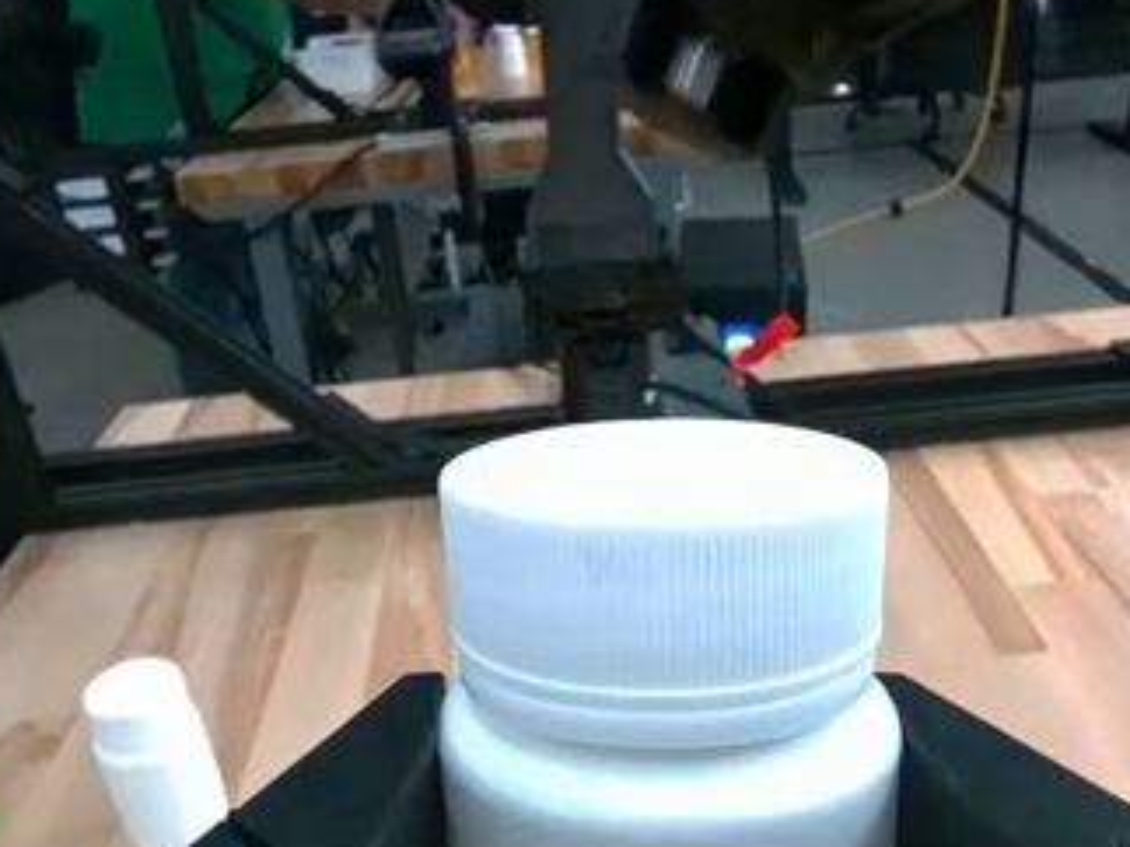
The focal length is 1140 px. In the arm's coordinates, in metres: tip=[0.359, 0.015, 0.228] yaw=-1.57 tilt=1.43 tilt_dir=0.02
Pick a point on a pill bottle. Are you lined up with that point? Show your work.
Pill bottle: pixel (666, 729)
Going straight down, the gripper lands at: (681, 734)
Error right in the picture: about -0.001 m
Error up in the picture: about -0.020 m
Picture right, in the arm's axes = (cos(yaw), sin(yaw)) = (cos(-1.57), sin(-1.57)) = (0.001, -1.000)
Picture up, in the arm's axes = (-sin(yaw), cos(yaw)) = (1.000, 0.001)
Move = error right * picture right + error up * picture up = -0.001 * (0.001, -1.000) + (-0.020) * (1.000, 0.001) = (-0.020, 0.001) m
Goal = tip + move = (0.359, 0.015) + (-0.020, 0.001) = (0.339, 0.016) m
Distance to move = sqrt((-0.020)^2 + 0.001^2) = 0.02002 m
Lined up (within 0.02 m)? 0.02002 >= 0.02, so no
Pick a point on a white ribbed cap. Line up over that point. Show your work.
White ribbed cap: pixel (666, 544)
Going straight down, the gripper lands at: (681, 734)
Error right in the picture: about 0.001 m
Error up in the picture: about -0.016 m (measured parallel to the ground, though from here the point appears above the landing spot)
Picture right, in the arm's axes = (cos(yaw), sin(yaw)) = (cos(-1.57), sin(-1.57)) = (0.001, -1.000)
Picture up, in the arm's axes = (-sin(yaw), cos(yaw)) = (1.000, 0.001)
Move = error right * picture right + error up * picture up = 0.001 * (0.001, -1.000) + (-0.016) * (1.000, 0.001) = (-0.016, -0.001) m
Goal = tip + move = (0.359, 0.015) + (-0.016, -0.001) = (0.343, 0.014) m
Distance to move = sqrt((-0.016)^2 + (-0.001)^2) = 0.016 m
Already lined up (within 0.02 m)? 0.016 < 0.02, so yes
